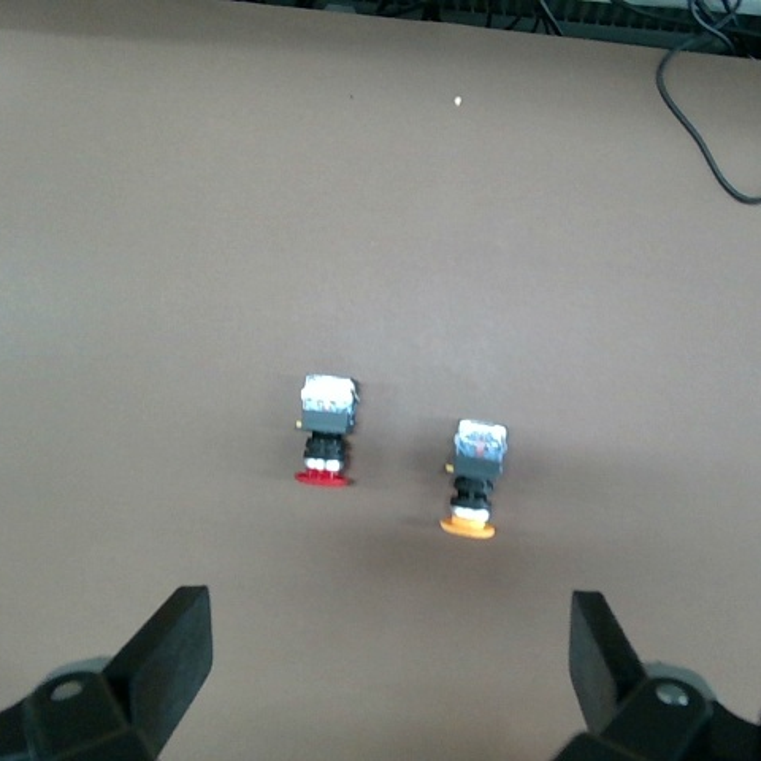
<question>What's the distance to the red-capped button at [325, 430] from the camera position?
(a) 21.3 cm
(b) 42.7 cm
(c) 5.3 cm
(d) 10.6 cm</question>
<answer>b</answer>
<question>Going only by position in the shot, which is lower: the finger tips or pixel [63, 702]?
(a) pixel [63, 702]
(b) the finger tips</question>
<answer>a</answer>
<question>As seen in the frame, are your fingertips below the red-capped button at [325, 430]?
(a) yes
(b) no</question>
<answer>a</answer>
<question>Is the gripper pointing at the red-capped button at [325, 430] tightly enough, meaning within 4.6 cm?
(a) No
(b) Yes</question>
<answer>a</answer>
